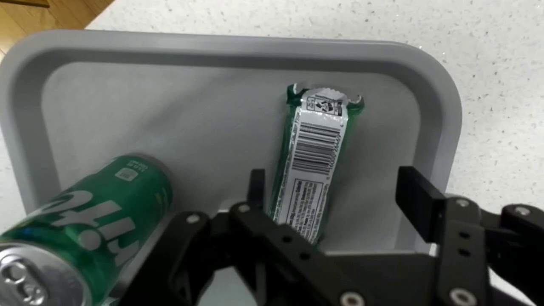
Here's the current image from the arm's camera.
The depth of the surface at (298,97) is 19.0 centimetres.
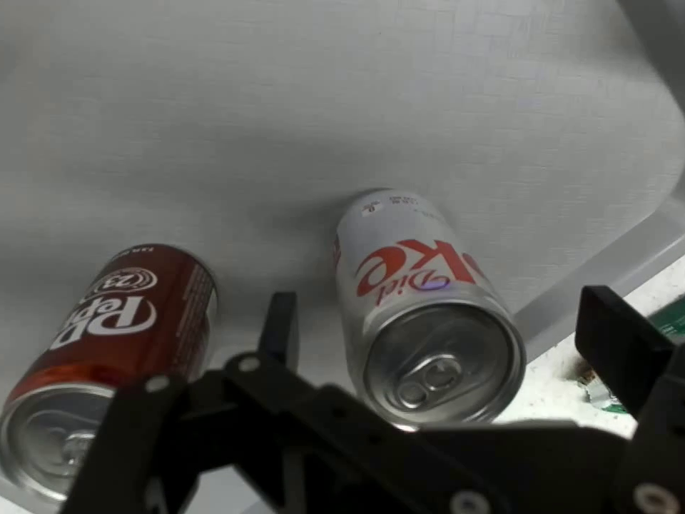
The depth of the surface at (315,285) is 26.5 centimetres.
